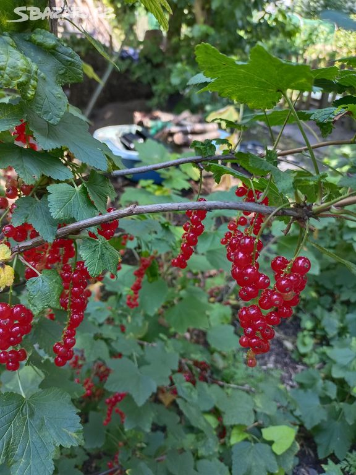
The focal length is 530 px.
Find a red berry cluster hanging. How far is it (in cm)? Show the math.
Location: (261, 281)
Opposite edges: (245, 185), (268, 350)
Apparent size = √((268 - 245)² + (350 - 185)²) = 167 px
Real size ≈ 10.2 cm
Depth = focal length · real size / apparent size = 530 · 10.2 / 167 = 32.4 cm
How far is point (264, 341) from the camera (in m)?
0.332
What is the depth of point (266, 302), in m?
0.319
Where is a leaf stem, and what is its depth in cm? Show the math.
Location: (305, 140)
Opposite edges: (284, 92), (320, 202)
Apparent size = √((320 - 284)² + (202 - 92)²) = 116 px
Real size ≈ 7.3 cm
Depth = focal length · real size / apparent size = 530 · 7.3 / 116 = 33.4 cm
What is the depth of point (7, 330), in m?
0.324
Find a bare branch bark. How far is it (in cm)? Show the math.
Location: (164, 208)
Opposite edges: (11, 248), (308, 208)
Apparent size = √((308 - 11)² + (248 - 208)²) = 300 px
Real size ≈ 19.0 cm
Depth = focal length · real size / apparent size = 530 · 19.0 / 300 = 33.6 cm
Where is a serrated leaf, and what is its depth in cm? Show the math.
Location: (252, 77)
Opposite edges: (200, 67), (311, 85)
Apparent size = √((311 - 200)² + (85 - 67)²) = 112 px
Real size ≈ 6.7 cm
Depth = focal length · real size / apparent size = 530 · 6.7 / 112 = 31.7 cm
